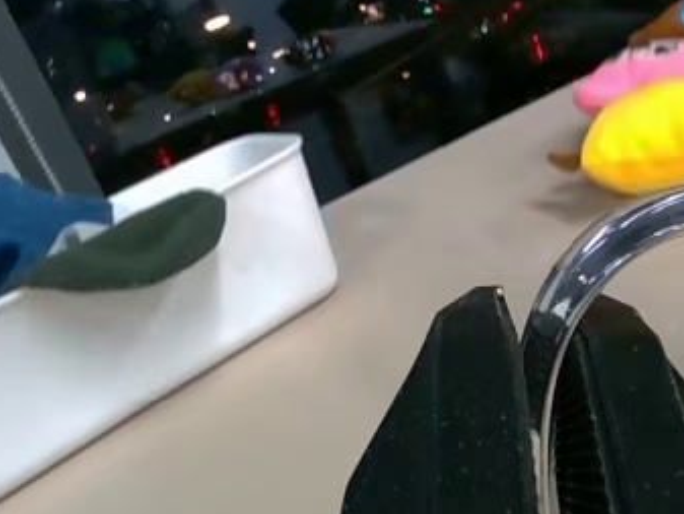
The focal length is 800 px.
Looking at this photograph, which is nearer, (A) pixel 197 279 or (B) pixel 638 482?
(B) pixel 638 482

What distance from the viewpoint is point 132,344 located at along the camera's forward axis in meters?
0.397

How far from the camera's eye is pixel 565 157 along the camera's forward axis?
1.475ft

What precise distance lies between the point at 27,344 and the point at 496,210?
10.41 inches

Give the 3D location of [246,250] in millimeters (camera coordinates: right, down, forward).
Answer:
(-47, -3, 420)

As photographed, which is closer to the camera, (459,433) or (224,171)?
(459,433)

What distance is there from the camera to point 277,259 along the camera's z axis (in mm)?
431

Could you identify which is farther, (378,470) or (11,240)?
(11,240)

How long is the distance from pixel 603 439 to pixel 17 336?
1.127 feet

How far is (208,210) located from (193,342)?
75 mm

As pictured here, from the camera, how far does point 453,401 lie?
6.9 centimetres

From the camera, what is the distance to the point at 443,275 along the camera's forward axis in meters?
0.426

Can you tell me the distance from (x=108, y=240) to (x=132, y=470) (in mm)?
102

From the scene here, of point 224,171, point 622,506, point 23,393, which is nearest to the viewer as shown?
point 622,506

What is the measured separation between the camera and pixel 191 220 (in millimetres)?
372

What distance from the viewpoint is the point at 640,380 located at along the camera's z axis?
7.0 centimetres

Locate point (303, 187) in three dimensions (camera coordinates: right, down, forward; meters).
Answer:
(-0.020, -0.037, 0.434)

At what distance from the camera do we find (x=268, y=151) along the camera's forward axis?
1.569 feet

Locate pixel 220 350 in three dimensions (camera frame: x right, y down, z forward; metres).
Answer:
(-0.061, 0.048, 0.424)

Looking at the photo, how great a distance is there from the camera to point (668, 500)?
5.9 cm

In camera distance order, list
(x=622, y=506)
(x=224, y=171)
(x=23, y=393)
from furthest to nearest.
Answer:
(x=224, y=171), (x=23, y=393), (x=622, y=506)

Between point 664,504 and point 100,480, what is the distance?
350 mm

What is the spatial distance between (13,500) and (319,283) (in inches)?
7.03
